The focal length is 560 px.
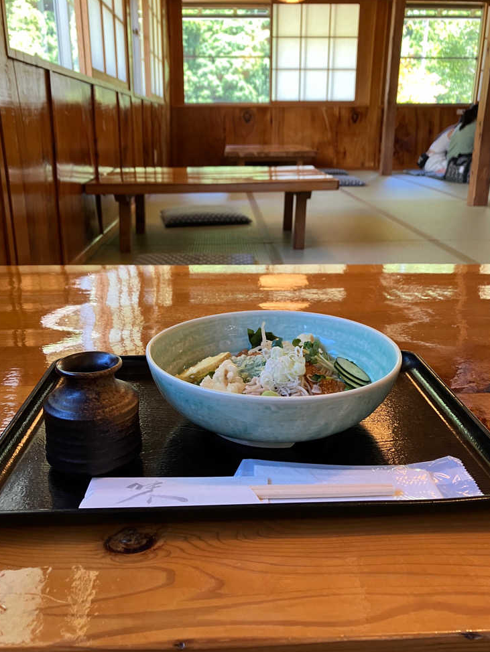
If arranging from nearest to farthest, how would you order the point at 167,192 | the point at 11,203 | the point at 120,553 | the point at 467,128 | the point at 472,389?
1. the point at 120,553
2. the point at 472,389
3. the point at 11,203
4. the point at 167,192
5. the point at 467,128

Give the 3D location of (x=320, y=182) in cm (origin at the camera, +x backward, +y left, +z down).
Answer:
(-322, -43, -83)

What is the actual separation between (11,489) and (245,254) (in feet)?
9.48

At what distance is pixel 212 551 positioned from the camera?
381 millimetres

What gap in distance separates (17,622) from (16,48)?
2294mm

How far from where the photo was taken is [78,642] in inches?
12.2

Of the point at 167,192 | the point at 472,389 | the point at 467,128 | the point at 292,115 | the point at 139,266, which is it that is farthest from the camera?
the point at 292,115

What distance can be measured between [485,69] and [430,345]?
4.60 m

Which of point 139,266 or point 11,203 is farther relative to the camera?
point 11,203

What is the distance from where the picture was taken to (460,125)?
6829mm

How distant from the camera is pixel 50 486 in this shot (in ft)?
1.46

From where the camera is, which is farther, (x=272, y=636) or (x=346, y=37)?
(x=346, y=37)

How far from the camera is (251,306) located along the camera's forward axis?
0.92m

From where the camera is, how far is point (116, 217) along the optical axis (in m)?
4.42

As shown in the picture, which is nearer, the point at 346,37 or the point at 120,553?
the point at 120,553

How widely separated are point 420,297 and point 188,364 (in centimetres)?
55

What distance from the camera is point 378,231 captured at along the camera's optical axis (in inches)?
152

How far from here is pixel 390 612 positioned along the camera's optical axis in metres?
0.33

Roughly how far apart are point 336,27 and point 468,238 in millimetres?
5413

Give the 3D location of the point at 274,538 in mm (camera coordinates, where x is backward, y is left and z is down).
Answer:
(-394, -20, 148)

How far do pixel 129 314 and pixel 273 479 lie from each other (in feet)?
1.70

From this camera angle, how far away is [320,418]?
0.45 metres

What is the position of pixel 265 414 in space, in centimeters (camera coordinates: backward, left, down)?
(-44, -2, 7)
